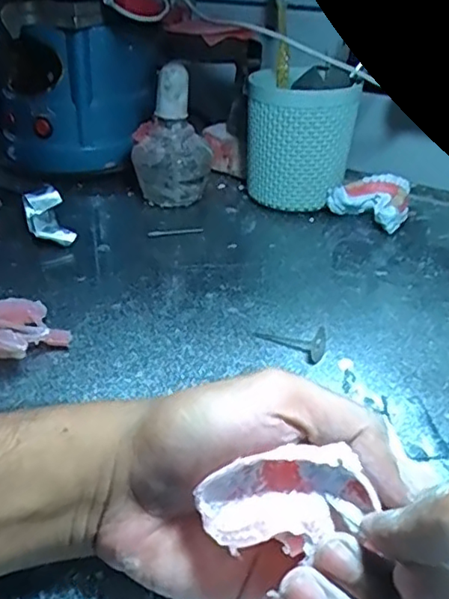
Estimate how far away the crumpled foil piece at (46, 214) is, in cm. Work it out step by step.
Edge pixels: (44, 186), (69, 246)
Actual size ≈ 5.5 cm
Size in the image = √((69 − 44)² + (246 − 186)²) = 65 px
Focal length ≈ 590 px
Depth = focal length × actual size / size in the image = 590 × 5.5 / 65 = 49.9 cm
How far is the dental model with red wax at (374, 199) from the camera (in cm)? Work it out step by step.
Edge pixels: (326, 202), (408, 202)
Actual size ≈ 7.3 cm
Size in the image = 408 − 326 = 82 px
Depth = focal length × actual size / size in the image = 590 × 7.3 / 82 = 52.5 cm
